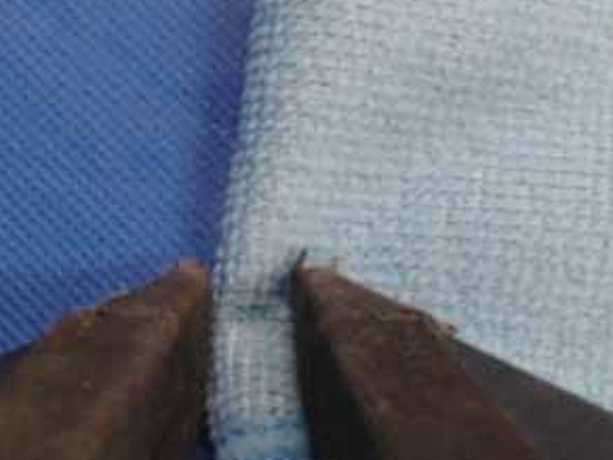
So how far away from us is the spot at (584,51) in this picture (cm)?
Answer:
about 15.3 centimeters
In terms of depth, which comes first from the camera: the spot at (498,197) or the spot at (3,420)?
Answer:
the spot at (3,420)
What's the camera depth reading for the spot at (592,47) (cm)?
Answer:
about 15.4 centimeters
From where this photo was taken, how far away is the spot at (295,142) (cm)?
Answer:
about 14.7 centimeters
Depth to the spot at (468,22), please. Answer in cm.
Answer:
about 15.1 centimeters
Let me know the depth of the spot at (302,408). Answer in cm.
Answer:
about 13.9 centimeters
